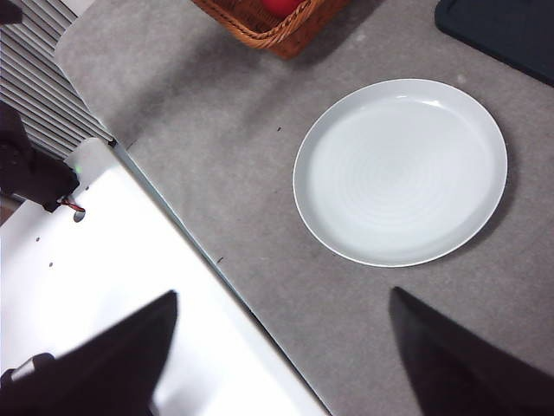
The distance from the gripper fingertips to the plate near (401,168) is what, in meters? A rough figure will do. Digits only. 0.27
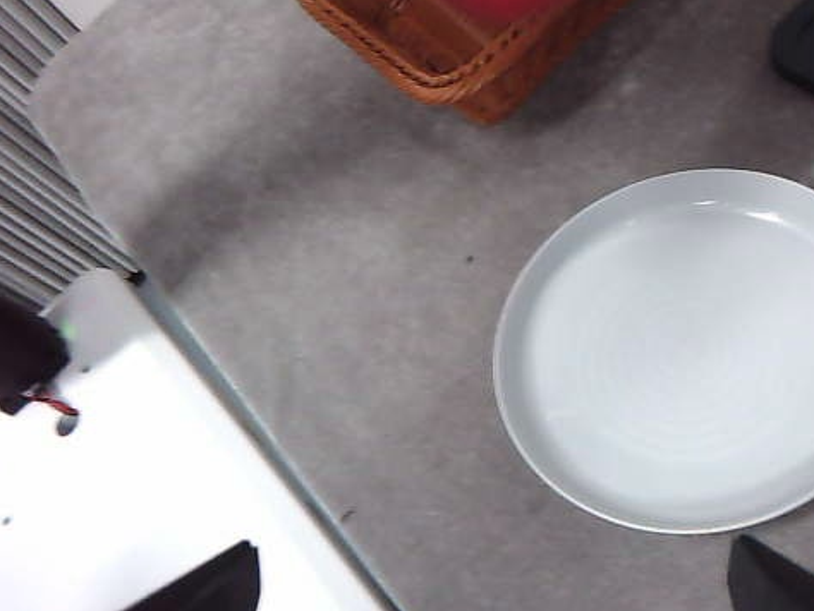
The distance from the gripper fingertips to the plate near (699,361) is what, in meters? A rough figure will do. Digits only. 0.27
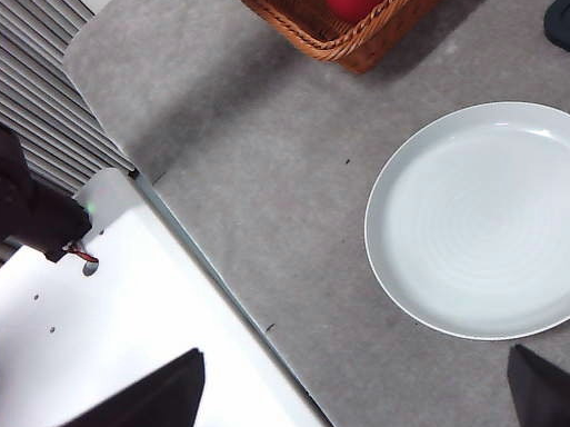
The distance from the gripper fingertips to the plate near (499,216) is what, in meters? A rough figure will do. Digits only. 0.27
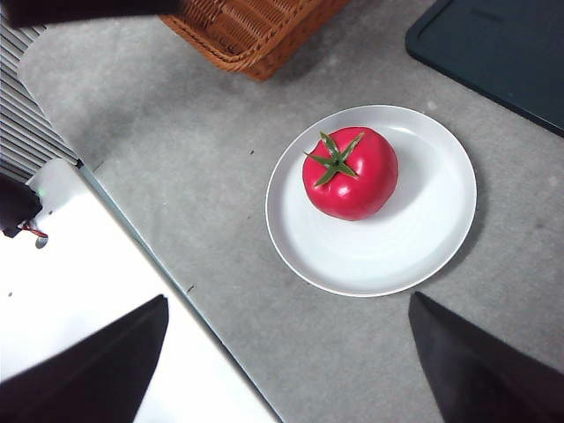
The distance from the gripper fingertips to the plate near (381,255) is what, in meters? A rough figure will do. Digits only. 0.24
